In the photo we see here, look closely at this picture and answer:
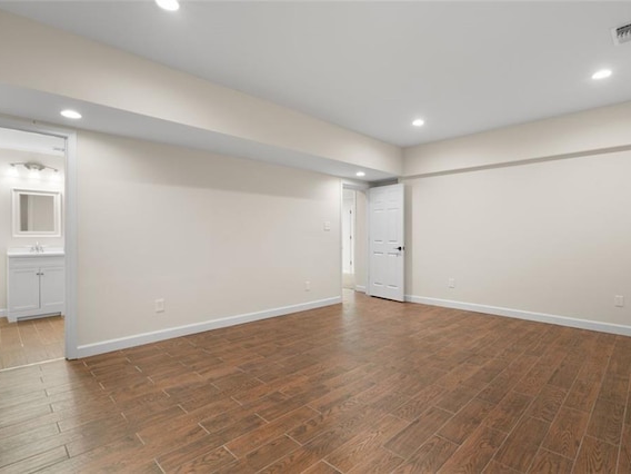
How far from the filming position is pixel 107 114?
9.56 feet

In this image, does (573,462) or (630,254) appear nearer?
(573,462)

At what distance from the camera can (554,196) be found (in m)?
4.23

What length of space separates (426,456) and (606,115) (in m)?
4.64

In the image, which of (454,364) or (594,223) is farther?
(594,223)

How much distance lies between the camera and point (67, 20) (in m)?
2.44

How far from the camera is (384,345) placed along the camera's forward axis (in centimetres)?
352

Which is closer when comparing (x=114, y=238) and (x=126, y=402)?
(x=126, y=402)

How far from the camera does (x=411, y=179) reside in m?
5.88

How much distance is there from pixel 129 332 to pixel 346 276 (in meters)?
6.06

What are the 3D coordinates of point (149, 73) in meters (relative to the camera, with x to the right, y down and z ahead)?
(-1.56, -1.54, 2.98)

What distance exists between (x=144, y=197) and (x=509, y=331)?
4901mm

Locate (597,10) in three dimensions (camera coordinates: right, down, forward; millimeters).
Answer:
(2080, -1667, 2164)

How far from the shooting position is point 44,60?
2.50 m

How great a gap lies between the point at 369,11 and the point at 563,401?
3.28m

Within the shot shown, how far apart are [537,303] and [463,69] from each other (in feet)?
11.4

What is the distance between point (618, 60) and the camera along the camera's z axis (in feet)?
9.10

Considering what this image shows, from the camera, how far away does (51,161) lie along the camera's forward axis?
217 inches

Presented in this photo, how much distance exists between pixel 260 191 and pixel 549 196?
4.26 m

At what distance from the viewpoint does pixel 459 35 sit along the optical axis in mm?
2467

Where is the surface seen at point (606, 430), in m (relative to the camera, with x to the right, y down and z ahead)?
(1.89, 1.26, 1.91)

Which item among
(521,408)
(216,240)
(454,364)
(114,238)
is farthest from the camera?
(216,240)

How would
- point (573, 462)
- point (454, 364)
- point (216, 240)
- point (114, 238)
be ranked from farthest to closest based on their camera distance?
point (216, 240)
point (114, 238)
point (454, 364)
point (573, 462)
